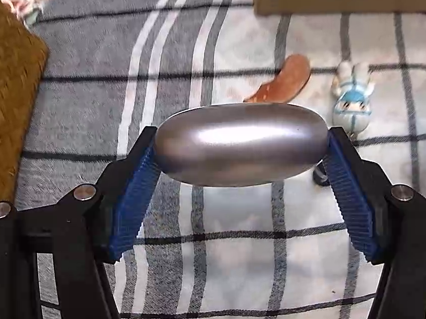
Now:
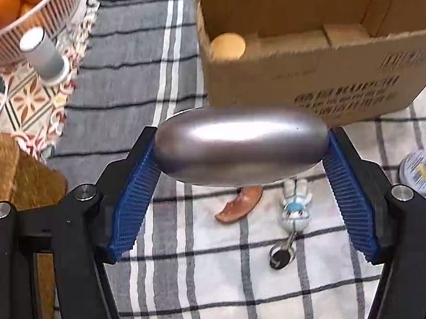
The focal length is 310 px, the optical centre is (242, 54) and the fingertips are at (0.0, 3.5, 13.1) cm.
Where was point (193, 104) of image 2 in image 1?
out of view
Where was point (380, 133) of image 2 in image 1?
out of view
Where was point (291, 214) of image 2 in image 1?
[350, 106]
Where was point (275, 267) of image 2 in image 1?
[320, 183]
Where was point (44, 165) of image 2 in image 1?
[21, 24]
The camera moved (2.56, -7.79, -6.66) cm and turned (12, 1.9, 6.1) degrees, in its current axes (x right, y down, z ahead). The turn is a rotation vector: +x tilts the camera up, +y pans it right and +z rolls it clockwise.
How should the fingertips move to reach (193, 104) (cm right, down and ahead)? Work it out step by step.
In image 1: out of view, so can't triangulate
Depth by eye: about 34.5 cm
Right of the camera: about -5.6 cm
Down from the camera: about 5.7 cm
From the fingertips = (right, down, depth) - fingertips = (-5.6, 5.7, 34.5) - (0.0, 3.5, 13.1) = (-5.6, 2.2, 21.4) cm
Between the fingers? no
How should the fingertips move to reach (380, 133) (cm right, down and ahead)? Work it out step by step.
In image 1: out of view, so can't triangulate
Depth by eye: about 32.0 cm
Right of the camera: about 15.7 cm
Down from the camera: about 9.0 cm
From the fingertips = (right, down, depth) - fingertips = (15.7, 9.0, 32.0) - (0.0, 3.5, 13.1) = (15.7, 5.5, 18.9) cm
Between the fingers? no
